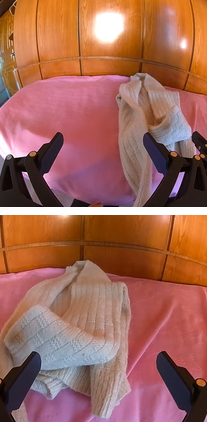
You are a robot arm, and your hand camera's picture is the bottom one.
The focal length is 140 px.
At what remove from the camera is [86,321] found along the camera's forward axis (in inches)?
11.33

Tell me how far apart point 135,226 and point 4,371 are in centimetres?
63.7

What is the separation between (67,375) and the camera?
20.0 centimetres

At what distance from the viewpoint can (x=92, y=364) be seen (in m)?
0.209

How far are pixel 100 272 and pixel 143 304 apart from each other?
192 mm

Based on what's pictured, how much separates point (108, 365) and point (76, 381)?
5.6cm

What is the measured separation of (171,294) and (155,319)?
0.187 metres

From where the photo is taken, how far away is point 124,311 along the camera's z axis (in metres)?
0.366

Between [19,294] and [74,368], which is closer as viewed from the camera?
[74,368]

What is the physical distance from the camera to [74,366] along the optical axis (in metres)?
0.213

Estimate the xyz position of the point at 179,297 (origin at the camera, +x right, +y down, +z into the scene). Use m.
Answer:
(0.286, -0.076, 0.473)

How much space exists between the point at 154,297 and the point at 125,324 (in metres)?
0.202

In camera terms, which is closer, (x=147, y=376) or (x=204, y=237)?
(x=147, y=376)

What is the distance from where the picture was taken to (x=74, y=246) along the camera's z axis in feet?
1.808

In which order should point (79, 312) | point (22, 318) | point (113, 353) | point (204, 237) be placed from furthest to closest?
point (204, 237), point (79, 312), point (113, 353), point (22, 318)

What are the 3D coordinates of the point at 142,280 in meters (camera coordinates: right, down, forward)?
(0.165, -0.162, 0.571)

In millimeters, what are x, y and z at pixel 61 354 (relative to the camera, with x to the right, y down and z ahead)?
(-56, 47, 178)

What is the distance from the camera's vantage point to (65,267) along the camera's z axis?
23.92 inches

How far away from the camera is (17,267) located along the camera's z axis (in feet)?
1.897

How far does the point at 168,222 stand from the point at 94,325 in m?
0.563

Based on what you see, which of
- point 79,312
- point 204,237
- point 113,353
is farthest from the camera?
point 204,237

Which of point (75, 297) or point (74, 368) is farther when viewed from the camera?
point (75, 297)

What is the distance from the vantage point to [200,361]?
26.9 centimetres
